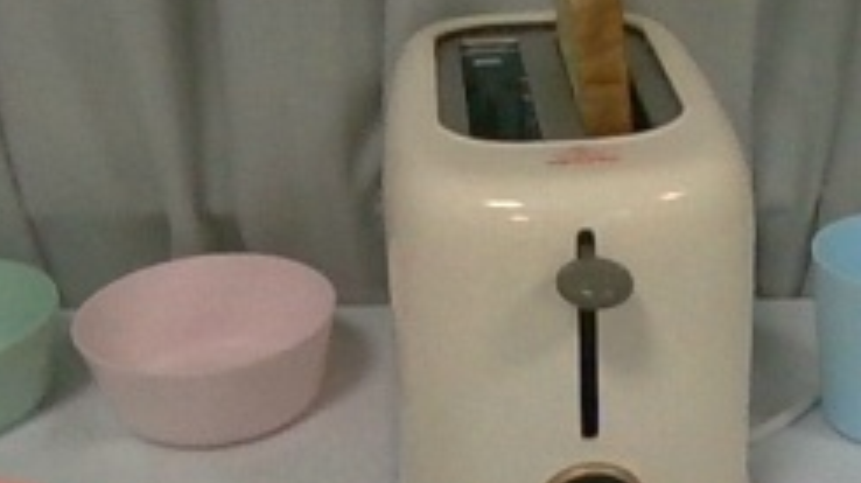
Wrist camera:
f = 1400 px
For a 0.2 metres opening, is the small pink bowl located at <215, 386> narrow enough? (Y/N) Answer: Y
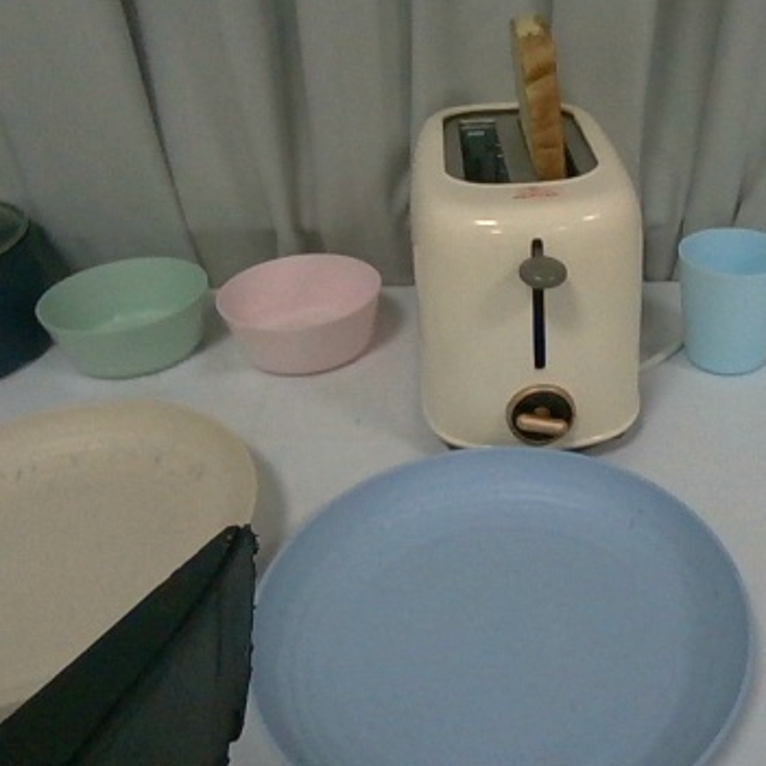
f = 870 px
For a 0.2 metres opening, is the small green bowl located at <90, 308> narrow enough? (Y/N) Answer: Y
